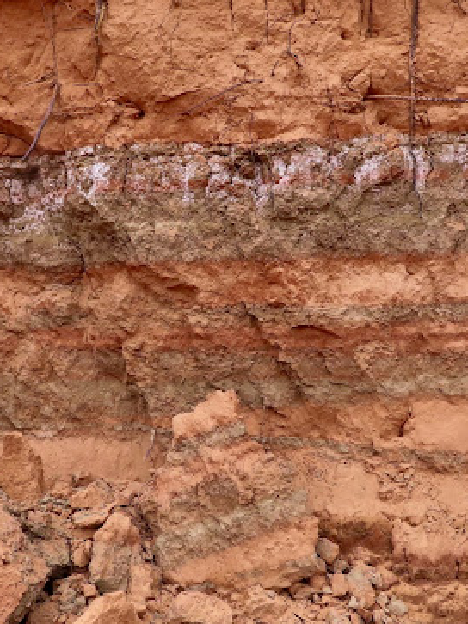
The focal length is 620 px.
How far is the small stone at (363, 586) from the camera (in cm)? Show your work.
Opposite edges: (359, 563), (363, 610)
Actual span ≈ 26.7 cm
Span in pixels = √((363 − 359)² + (610 − 563)²) = 47 px
Distance from the camera = focal length × actual span ÷ span in pixels = 620 × 26.7 ÷ 47 = 352.2 cm
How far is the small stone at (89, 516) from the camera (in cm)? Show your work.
Opposite edges: (71, 520), (110, 511)
Actual span ≈ 24.0 cm
Span in pixels = √((110 − 71)² + (520 − 511)²) = 40 px
Distance from the camera = focal length × actual span ÷ span in pixels = 620 × 24.0 ÷ 40 = 372.0 cm
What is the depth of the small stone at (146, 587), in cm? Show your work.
Opposite edges: (142, 562), (142, 606)
Actual span ≈ 24.5 cm
Span in pixels = 606 − 562 = 44 px
Distance from the camera = focal length × actual span ÷ span in pixels = 620 × 24.5 ÷ 44 = 345.2 cm
